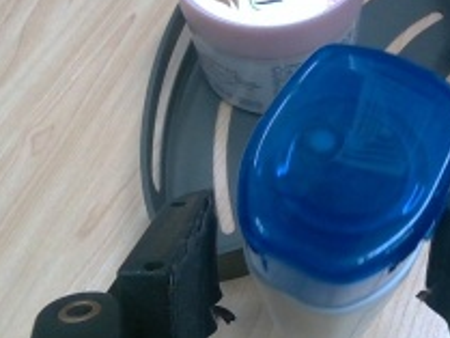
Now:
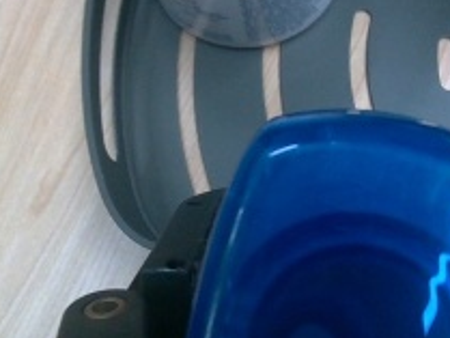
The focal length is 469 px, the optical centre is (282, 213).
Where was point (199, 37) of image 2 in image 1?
[235, 106]
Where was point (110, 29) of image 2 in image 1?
[165, 94]
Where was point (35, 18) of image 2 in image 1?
[105, 87]
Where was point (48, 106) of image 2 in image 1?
[105, 152]
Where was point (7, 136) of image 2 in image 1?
[68, 174]
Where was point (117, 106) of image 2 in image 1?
[163, 153]
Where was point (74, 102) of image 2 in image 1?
[127, 150]
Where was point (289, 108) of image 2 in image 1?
hidden
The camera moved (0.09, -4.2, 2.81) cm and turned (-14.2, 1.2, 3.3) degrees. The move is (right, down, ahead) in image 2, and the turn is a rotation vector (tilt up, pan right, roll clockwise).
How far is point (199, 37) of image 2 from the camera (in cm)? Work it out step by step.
Match in image 1: (235, 106)
Lens distortion: small
Corrected for the turn = (235, 106) rotated by (14.2, -1.2, -3.3) degrees = (210, -23)
Shift in y = -23 - 37 = -60 px
Pixels from centre = -23 - 213 = -236 px
Depth = (focal length * move down - pixels from centre * move ahead) / shift = (469 * (-4.2) - (-236) * 2.81) / (-60) = (-1969.8 - (-663.16)) / (-60) = -1306.64 / (-60) = 21.8 cm
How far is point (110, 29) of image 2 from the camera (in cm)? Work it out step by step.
Match in image 1: (165, 94)
Lens distortion: small
Corrected for the turn = (165, 94) rotated by (14.2, -1.2, -3.3) degrees = (131, -34)
Shift in y = -34 - 29 = -63 px
Pixels from centre = -34 - 213 = -247 px
Depth = (focal length * move down - pixels from centre * move ahead) / shift = (469 * (-4.2) - (-247) * 2.81) / (-63) = (-1969.8 - (-694.07)) / (-63) = -1275.73 / (-63) = 20.2 cm
